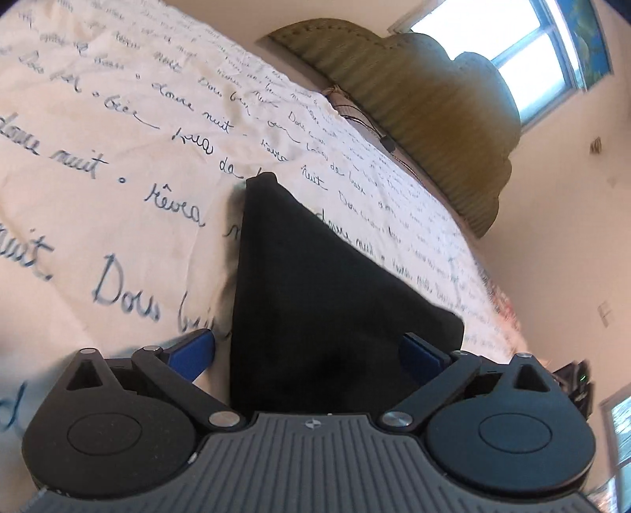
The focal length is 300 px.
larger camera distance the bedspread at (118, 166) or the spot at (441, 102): the spot at (441, 102)
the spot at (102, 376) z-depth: 7 cm
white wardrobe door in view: false
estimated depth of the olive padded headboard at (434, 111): 128 cm
